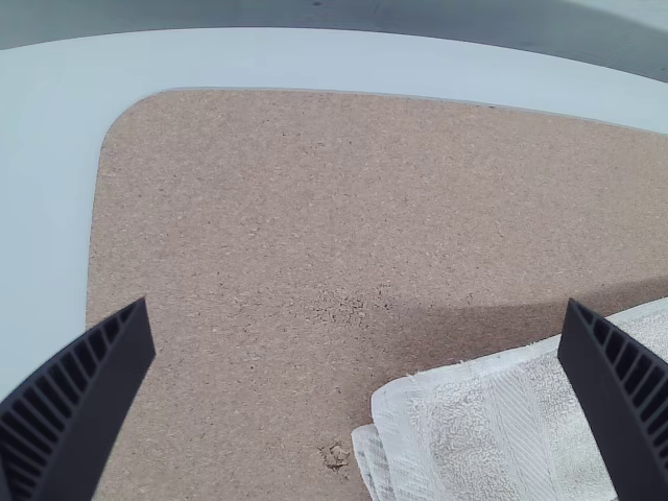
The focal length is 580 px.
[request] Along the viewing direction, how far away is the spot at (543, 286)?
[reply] 11.7 in
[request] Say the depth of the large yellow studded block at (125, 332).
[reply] I don't see any large yellow studded block in this image.
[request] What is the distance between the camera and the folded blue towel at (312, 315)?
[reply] This image doesn't seem to have a folded blue towel in it.
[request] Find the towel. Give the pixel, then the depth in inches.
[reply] (491, 439), 10.6 in
